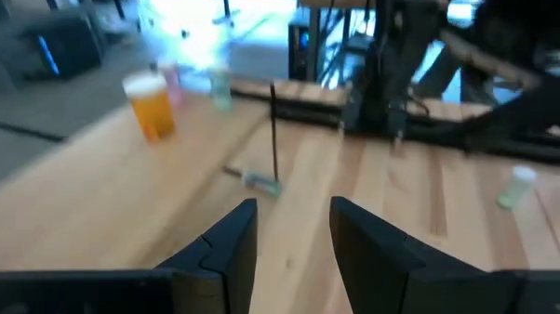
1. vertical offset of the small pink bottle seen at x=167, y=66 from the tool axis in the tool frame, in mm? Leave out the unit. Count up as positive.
35
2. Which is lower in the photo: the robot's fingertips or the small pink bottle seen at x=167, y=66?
the robot's fingertips
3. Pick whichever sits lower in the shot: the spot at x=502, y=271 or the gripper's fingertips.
the spot at x=502, y=271
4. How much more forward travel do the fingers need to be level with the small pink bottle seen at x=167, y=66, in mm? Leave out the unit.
335
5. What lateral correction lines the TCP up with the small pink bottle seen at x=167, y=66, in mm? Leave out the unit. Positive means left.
145
